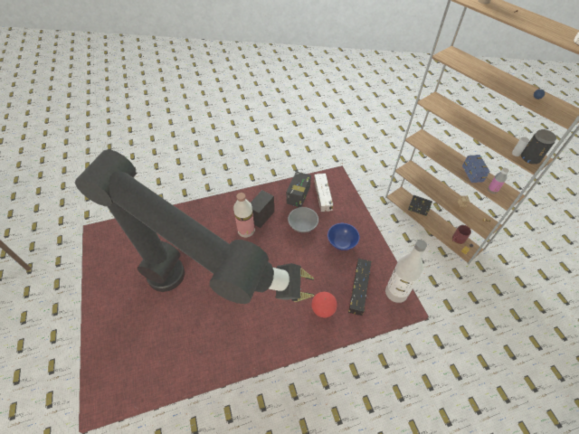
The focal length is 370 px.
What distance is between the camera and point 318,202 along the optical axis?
1.524m

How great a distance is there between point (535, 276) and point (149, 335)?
2.093 m

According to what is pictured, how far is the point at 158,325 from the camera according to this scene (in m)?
1.208

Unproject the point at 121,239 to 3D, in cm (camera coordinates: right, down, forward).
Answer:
(-63.5, 8.4, 141.3)

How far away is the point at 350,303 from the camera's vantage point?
1.219 meters

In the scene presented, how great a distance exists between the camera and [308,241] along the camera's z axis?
1.408 metres

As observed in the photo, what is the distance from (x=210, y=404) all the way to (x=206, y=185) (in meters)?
1.383

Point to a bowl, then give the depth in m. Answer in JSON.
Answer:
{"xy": [343, 236], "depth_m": 1.419}

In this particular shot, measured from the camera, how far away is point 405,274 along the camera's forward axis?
1117 millimetres

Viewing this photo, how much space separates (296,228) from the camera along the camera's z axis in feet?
4.721

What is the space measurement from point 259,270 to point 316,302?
437mm

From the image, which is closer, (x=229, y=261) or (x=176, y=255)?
(x=229, y=261)

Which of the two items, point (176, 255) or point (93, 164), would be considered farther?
point (176, 255)

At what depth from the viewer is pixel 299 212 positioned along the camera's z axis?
1.469m

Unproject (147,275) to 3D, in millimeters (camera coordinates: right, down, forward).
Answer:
(-464, 191, 1222)

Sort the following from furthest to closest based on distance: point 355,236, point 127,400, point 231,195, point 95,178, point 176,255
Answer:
point 231,195 → point 355,236 → point 176,255 → point 127,400 → point 95,178

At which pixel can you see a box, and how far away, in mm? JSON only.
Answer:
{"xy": [323, 193], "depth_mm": 1509}

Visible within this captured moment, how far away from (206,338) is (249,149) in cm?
183.4

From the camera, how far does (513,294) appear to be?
81.85 inches
